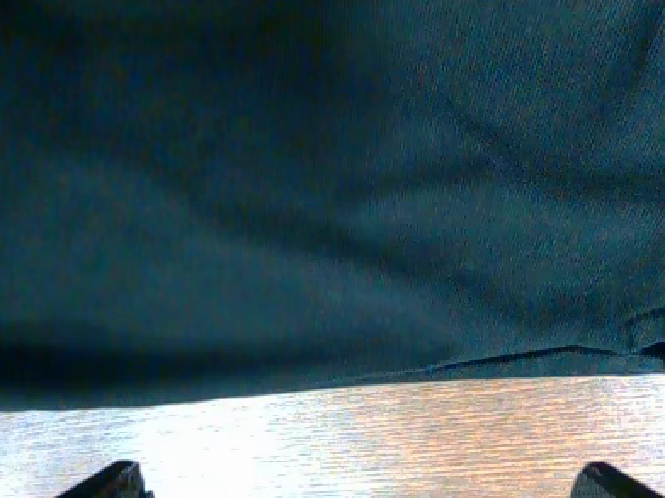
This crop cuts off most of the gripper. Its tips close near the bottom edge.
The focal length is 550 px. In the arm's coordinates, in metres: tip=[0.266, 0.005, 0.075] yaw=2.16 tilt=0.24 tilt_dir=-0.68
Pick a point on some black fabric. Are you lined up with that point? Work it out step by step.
Black fabric: pixel (233, 191)
Going straight down, the gripper lands at: (424, 275)
Offset right in the picture ≈ -0.060 m
Offset up in the picture ≈ 0.022 m
Picture right, in the arm's axes = (cos(yaw), sin(yaw)) = (cos(2.16), sin(2.16)) = (-0.556, 0.831)
Picture up, in the arm's axes = (-sin(yaw), cos(yaw)) = (-0.831, -0.556)
Move = offset right · picture right + offset up · picture up = -0.060 · (-0.556, 0.831) + 0.022 · (-0.831, -0.556) = (0.015, -0.062) m
Target = tip + move = (0.266, 0.005) + (0.015, -0.062) = (0.281, -0.057) m
Distance to move = √(0.015² + (-0.062)²) = 0.064 m
Lined up (within 0.02 m)? 0.064 ≥ 0.02, so no
